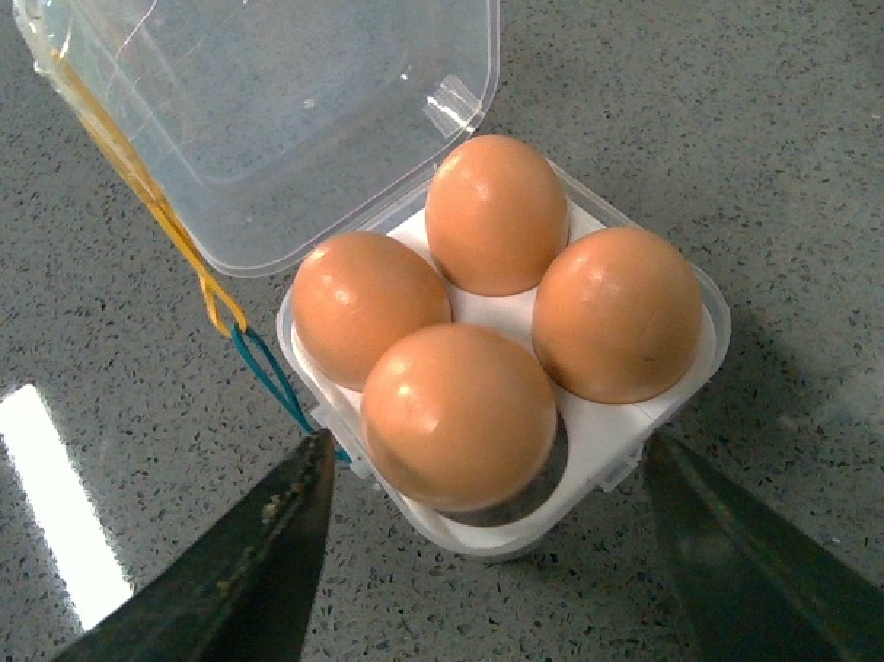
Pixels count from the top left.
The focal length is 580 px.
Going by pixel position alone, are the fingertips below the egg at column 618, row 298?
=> Yes.
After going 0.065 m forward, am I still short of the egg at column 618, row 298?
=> no
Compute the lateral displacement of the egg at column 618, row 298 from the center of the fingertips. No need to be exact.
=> To be in line with the egg at column 618, row 298, the fingertips should slide 3 cm right.
